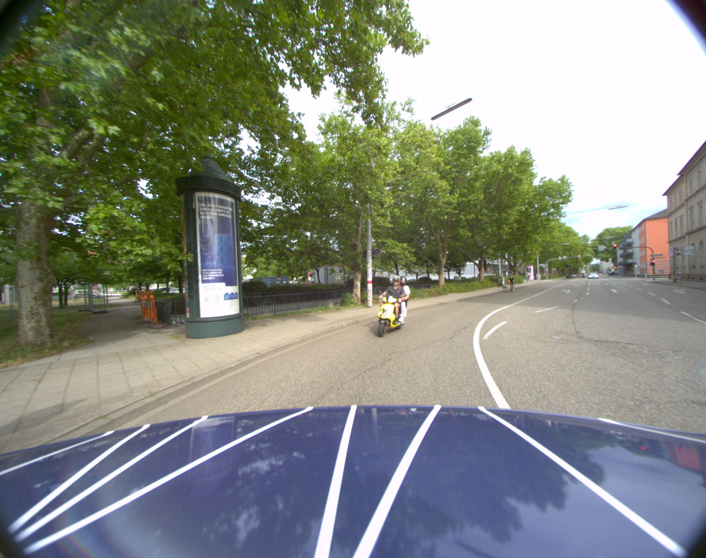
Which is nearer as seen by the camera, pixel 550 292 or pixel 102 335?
pixel 102 335

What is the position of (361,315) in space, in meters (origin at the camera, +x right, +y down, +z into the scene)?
(0.34, 1.53, 11.22)

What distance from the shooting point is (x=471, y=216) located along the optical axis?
1816 centimetres

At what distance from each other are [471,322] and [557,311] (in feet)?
16.7

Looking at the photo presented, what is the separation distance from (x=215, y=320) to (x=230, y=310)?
47cm

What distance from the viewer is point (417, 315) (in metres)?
11.9

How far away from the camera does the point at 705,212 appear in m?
25.4

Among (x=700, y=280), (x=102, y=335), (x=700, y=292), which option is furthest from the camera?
(x=700, y=280)

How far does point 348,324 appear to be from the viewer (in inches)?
355

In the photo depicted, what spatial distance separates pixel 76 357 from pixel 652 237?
82.9m

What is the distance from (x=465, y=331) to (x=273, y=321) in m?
7.24

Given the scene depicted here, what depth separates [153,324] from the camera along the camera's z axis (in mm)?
9095

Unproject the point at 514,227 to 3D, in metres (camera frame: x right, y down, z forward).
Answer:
(17.58, -5.91, 27.30)

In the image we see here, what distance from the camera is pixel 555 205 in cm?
2667

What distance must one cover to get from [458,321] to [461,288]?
641 inches

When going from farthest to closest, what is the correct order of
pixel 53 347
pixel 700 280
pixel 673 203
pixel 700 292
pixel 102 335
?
pixel 673 203
pixel 700 280
pixel 700 292
pixel 102 335
pixel 53 347

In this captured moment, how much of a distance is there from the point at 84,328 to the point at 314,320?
33.4 feet

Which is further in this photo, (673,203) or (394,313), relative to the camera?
(673,203)

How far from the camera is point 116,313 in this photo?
16465 mm

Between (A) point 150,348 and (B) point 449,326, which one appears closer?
(A) point 150,348

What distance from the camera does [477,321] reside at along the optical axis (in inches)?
373

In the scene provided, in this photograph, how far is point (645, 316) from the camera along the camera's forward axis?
9317 millimetres

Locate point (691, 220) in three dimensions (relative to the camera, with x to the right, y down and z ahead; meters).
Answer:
(39.12, -7.10, 28.73)
